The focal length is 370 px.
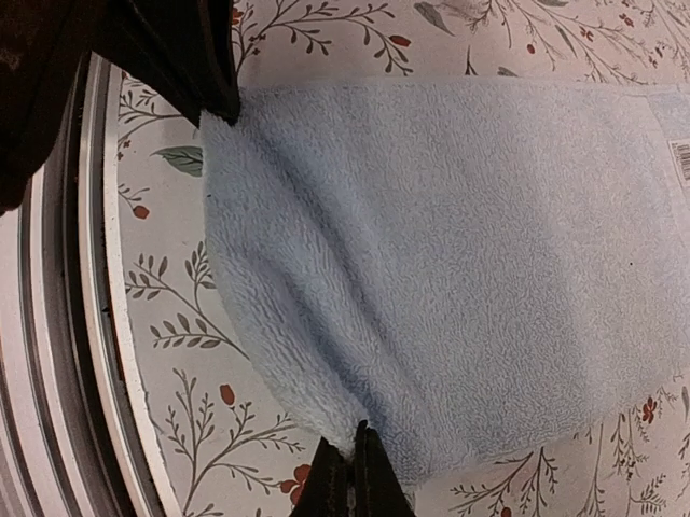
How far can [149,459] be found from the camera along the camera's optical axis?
126 mm

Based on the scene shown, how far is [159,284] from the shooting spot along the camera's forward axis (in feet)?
0.461

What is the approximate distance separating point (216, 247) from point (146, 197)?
0.047 meters

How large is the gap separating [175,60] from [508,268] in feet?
0.496

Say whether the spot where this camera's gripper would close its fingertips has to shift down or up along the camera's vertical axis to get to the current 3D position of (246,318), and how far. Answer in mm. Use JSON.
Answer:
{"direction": "up", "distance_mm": 29}

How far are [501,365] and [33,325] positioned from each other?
8.52 inches

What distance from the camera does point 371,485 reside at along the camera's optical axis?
0.065 meters

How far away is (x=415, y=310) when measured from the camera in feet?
0.459

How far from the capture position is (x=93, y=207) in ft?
0.512

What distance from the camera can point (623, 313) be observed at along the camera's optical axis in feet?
0.473

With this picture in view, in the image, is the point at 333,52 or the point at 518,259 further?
the point at 333,52

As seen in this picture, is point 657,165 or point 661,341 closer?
point 661,341

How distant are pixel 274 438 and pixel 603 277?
166mm

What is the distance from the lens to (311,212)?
0.144m

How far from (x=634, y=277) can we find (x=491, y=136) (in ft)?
0.341

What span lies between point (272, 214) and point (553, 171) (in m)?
0.134

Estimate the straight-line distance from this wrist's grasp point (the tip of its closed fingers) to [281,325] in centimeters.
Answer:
5.2

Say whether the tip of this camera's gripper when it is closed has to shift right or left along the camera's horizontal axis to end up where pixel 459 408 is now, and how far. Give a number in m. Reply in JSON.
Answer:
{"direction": "right", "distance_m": 0.044}

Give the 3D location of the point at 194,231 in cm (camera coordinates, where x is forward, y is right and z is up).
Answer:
(14.6, -6.4, 1.1)

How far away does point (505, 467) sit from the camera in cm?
13.4

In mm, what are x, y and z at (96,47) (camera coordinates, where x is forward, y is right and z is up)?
(87, -81, 68)

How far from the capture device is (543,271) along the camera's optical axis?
0.148 metres

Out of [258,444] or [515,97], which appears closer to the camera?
[258,444]

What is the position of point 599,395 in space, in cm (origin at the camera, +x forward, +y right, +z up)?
(13.9, 12.1, -6.7)

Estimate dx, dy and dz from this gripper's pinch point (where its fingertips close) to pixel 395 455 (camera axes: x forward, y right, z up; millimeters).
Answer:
(31, 17, -23)
